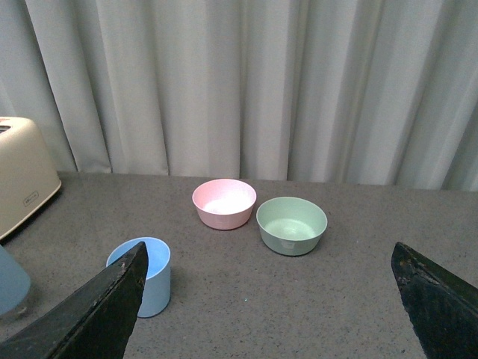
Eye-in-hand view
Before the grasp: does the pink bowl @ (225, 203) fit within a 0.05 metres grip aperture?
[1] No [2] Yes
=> 1
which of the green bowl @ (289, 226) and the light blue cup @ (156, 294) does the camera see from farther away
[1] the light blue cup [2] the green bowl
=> 2
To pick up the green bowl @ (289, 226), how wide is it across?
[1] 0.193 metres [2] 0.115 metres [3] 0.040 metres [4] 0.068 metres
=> 2
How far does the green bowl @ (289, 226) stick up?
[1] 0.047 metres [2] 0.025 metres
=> 1
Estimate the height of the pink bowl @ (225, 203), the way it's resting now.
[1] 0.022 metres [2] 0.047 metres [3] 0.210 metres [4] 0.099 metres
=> 2
